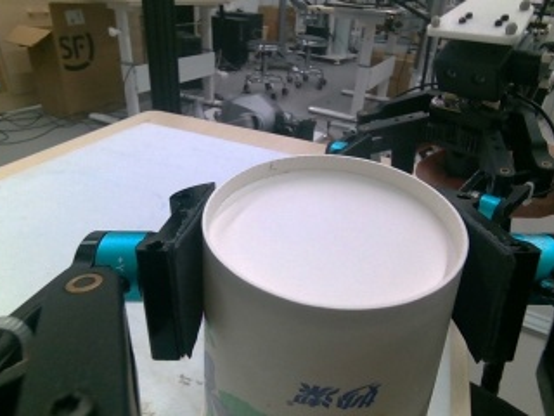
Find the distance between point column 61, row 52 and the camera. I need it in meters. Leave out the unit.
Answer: 2.180
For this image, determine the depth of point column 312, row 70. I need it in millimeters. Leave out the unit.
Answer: 3738
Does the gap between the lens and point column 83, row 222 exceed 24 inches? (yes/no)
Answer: No
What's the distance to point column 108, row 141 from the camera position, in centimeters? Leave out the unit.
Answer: 56.4
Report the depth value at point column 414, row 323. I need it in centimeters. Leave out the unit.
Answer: 6.6
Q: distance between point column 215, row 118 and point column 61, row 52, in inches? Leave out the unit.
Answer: 37.0
